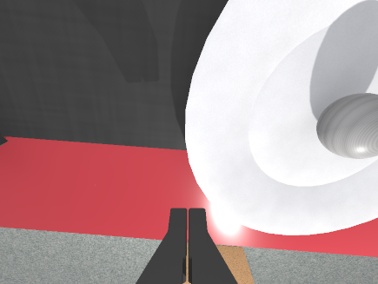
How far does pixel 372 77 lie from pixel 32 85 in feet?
0.719

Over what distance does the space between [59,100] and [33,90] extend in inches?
0.61

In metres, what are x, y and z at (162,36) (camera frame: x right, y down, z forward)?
(-0.015, -0.061, 0.105)

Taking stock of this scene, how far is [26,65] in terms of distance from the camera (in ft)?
0.360

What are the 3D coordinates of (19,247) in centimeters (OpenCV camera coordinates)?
(-108.3, 68.3, 111.8)

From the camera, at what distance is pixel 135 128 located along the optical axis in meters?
0.130

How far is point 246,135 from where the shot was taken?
0.130 metres

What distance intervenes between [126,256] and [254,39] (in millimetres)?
1469

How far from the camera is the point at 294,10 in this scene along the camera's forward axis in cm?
9.3

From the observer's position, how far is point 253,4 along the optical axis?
8.7 centimetres

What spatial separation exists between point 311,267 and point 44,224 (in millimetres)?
1846

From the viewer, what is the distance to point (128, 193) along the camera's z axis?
15.9 cm

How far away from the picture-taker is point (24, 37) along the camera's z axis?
104 millimetres

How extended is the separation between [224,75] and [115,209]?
151mm

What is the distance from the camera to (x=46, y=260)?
118.8 centimetres

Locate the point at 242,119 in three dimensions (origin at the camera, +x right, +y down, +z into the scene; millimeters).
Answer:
(38, -15, 123)

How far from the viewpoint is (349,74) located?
11.4 cm
